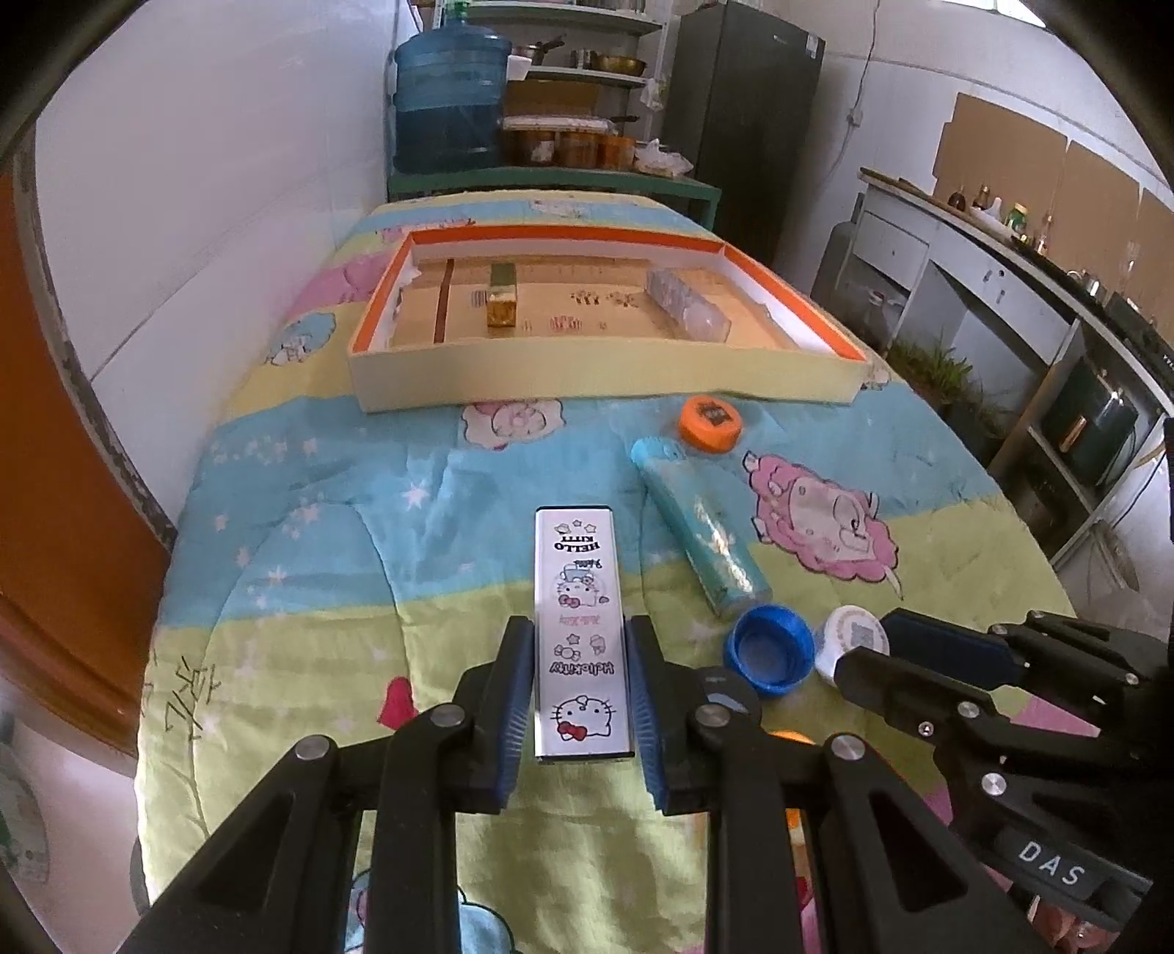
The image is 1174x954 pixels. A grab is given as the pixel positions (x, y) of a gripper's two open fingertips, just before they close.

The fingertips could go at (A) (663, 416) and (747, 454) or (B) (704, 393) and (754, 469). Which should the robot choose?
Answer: A

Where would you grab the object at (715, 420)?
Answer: [[638, 423], [768, 434]]

